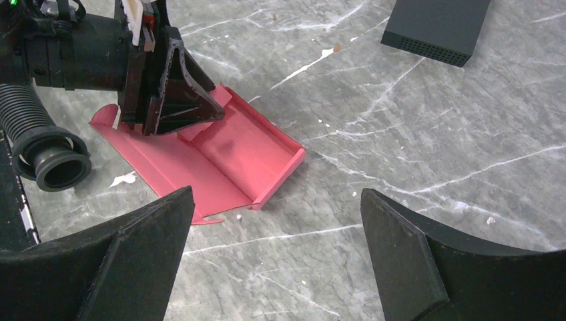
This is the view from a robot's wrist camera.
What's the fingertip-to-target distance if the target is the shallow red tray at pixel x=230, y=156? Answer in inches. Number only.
8.0
